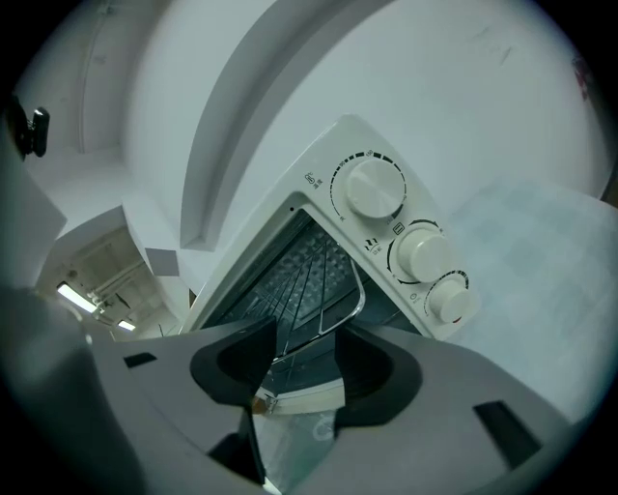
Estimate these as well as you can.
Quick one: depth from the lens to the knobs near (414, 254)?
About 8.4 cm from the camera.

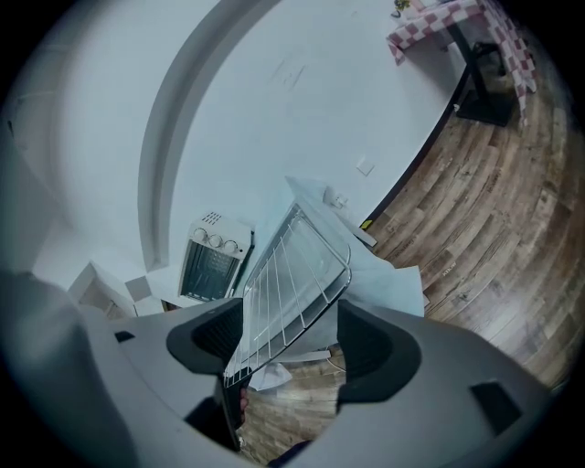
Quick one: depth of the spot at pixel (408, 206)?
About 71.8 cm from the camera.

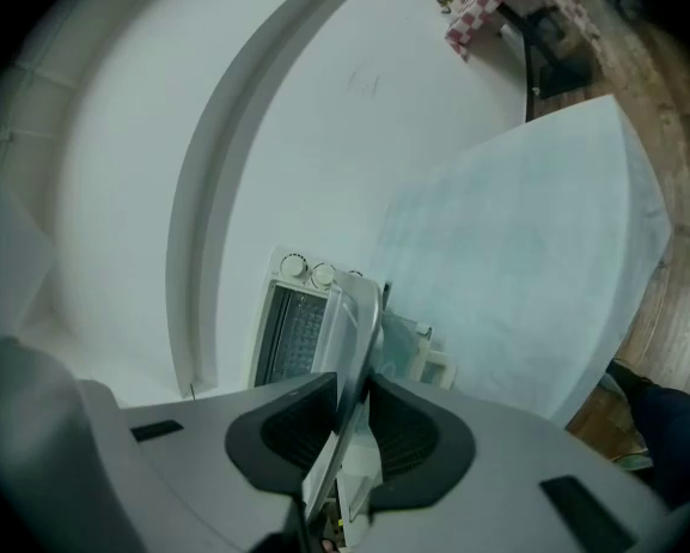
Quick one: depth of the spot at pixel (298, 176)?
About 60.6 cm from the camera.

